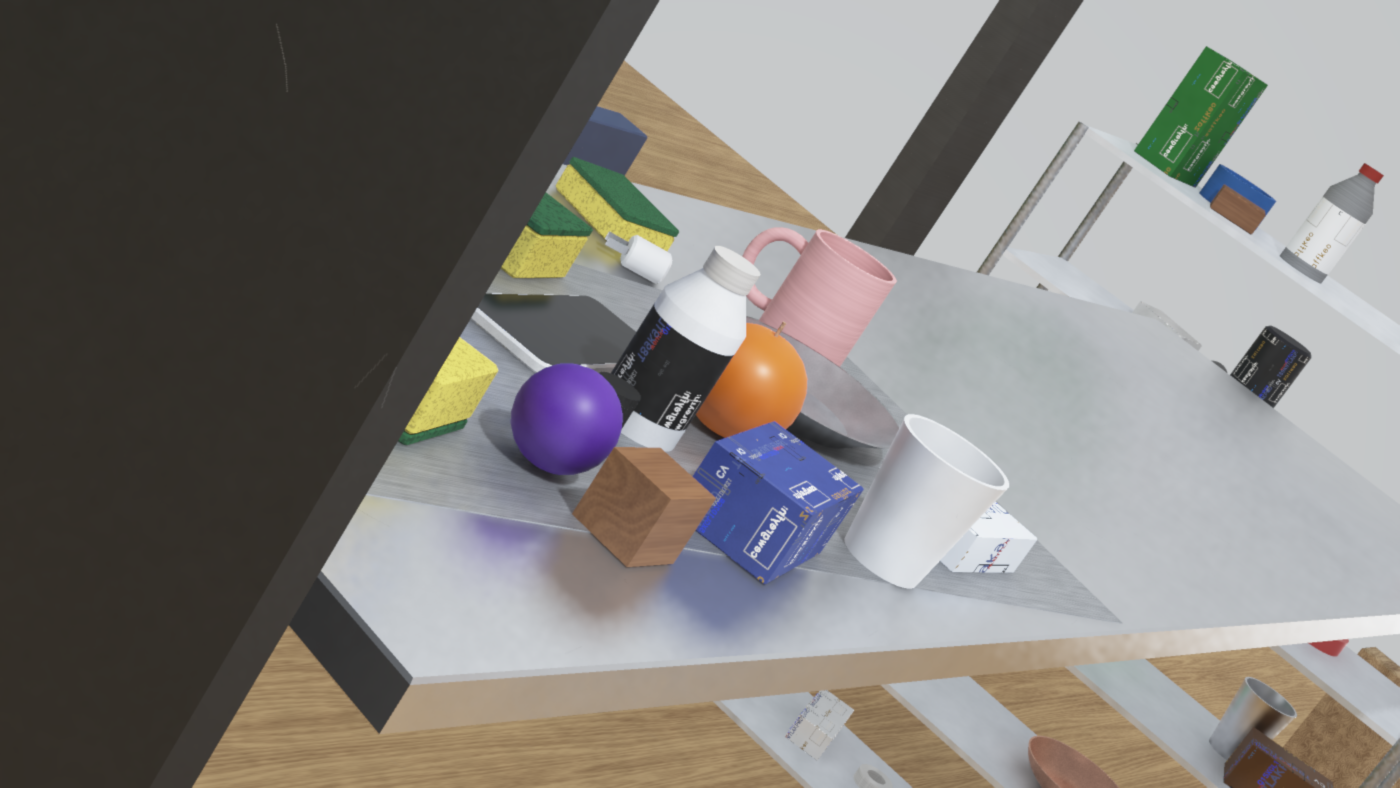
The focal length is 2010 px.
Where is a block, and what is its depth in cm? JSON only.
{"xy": [643, 506], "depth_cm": 97.6}
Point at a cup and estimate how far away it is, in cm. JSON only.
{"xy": [922, 501], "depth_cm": 114.6}
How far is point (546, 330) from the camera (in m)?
1.190
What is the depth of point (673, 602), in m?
0.977
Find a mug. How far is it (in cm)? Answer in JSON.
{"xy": [823, 291], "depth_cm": 142.2}
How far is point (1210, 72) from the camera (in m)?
2.745
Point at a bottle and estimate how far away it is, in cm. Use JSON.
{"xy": [685, 347], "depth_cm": 111.8}
